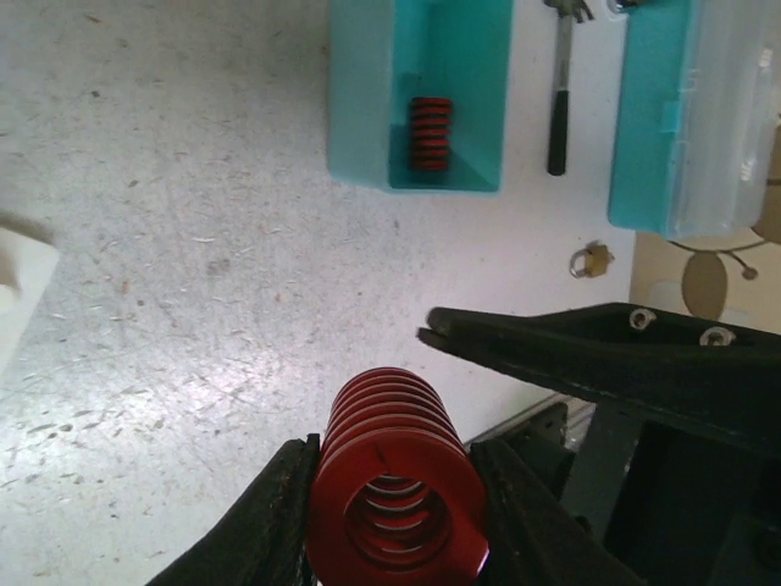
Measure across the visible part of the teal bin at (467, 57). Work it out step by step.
Actual span ≈ 12.0 cm
Edge pixels: (329, 93), (505, 96)
Span in pixels = √((505 - 329)² + (96 - 93)²) = 176 px
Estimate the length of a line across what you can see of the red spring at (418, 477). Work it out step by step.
Actual span ≈ 2.7 cm
Edge pixels: (316, 477), (477, 477)
Span in pixels = 477 - 316 = 161 px
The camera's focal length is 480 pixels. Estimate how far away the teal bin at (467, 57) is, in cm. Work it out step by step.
Depth = focal length × actual span / span in pixels = 480 × 12.0 / 176 = 32.7 cm
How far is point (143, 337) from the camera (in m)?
0.273
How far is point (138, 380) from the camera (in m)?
0.276
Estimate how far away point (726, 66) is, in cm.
47.8
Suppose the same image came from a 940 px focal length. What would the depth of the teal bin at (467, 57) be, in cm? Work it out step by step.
Depth = focal length × actual span / span in pixels = 940 × 12.0 / 176 = 64.1 cm
